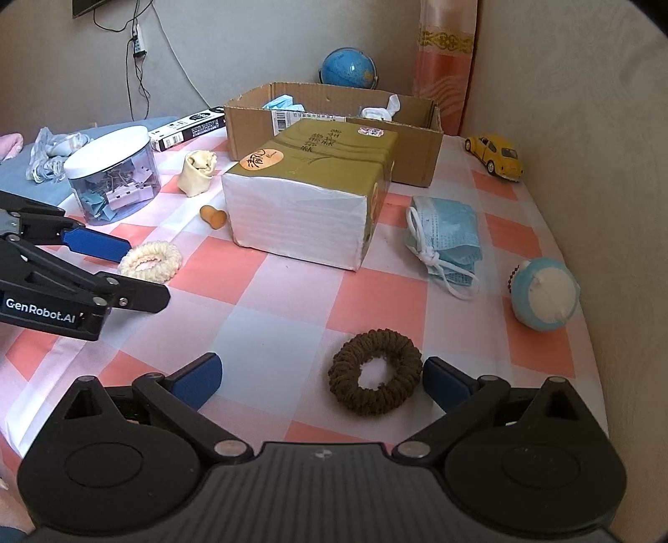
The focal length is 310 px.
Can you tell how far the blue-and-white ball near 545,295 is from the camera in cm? The blue-and-white ball near 545,295 lies at roughly 14.6 centimeters from the camera.
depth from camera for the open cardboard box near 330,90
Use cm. From where the picture was taken, the open cardboard box near 330,90 is about 35.9 centimeters away.
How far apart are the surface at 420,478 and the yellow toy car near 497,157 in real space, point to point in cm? In the real scene, the surface at 420,478 and the yellow toy car near 497,157 are separated by 40.2 centimeters, point to point.
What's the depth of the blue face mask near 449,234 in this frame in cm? In this image, the depth of the blue face mask near 449,234 is roughly 18.8 centimeters.
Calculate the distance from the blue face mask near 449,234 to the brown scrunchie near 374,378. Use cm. The blue face mask near 449,234 and the brown scrunchie near 374,378 sit about 10.6 centimeters from each other.
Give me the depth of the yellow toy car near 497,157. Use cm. Measured from the camera, the yellow toy car near 497,157 is 33.0 centimeters away.
